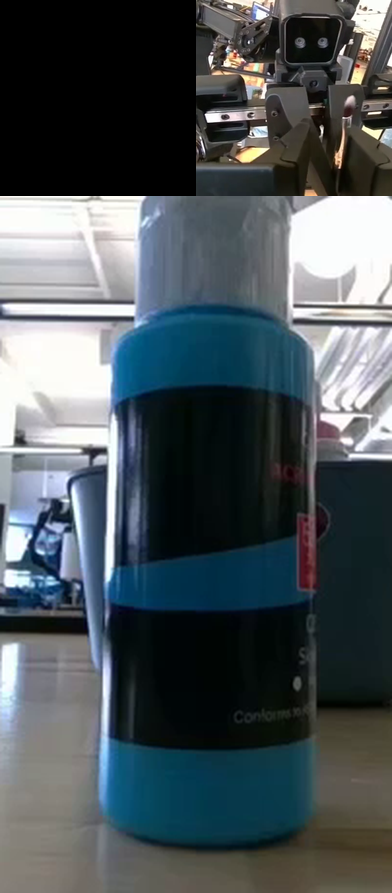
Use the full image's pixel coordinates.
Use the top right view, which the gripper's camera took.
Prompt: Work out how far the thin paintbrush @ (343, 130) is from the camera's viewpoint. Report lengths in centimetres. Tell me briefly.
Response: Looks like 8.6 centimetres.

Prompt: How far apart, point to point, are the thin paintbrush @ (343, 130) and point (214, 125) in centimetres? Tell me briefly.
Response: The distance is about 12.0 centimetres.

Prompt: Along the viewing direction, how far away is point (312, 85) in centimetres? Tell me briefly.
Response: 15.3 centimetres or so.

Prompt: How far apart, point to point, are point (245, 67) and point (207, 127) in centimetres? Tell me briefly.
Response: Close to 146.1 centimetres.

